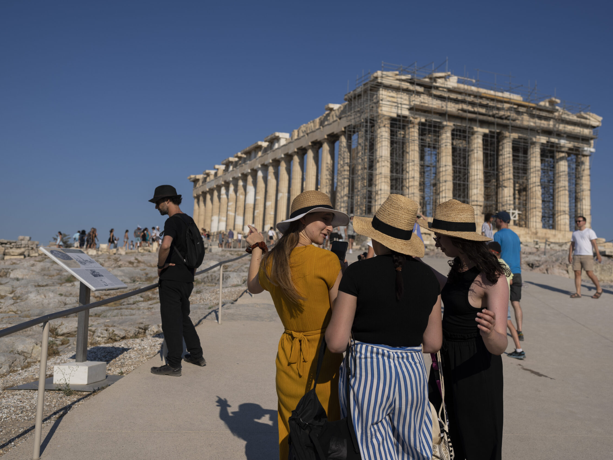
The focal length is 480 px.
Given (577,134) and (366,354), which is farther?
(577,134)

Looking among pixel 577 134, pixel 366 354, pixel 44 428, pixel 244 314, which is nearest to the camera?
pixel 366 354

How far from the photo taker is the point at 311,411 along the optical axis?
228 centimetres

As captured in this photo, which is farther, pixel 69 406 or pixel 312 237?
pixel 69 406

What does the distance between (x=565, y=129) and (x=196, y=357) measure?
36.4 m

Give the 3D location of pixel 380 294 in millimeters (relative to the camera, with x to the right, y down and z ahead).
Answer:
(349, 303, 2283)

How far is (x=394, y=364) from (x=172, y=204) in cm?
356

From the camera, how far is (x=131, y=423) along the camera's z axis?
3.78m

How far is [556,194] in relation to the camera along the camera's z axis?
115 feet

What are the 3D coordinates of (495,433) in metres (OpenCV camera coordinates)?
(1.04, 1.12, 2.66)

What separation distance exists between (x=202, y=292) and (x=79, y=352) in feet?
27.4

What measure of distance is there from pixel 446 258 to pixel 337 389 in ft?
64.3

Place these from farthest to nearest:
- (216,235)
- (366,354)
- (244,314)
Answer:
(216,235) → (244,314) → (366,354)

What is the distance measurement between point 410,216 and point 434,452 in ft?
3.97

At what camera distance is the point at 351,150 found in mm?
30997

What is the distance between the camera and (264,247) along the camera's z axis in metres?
3.10

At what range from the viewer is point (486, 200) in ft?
117

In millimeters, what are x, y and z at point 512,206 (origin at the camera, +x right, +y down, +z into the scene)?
(13666, -1556, 32011)

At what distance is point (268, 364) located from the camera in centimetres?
562

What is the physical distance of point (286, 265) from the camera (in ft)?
8.42

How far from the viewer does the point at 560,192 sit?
3454 centimetres

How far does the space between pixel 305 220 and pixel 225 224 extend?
52814 mm

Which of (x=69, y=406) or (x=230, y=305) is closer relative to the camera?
(x=69, y=406)
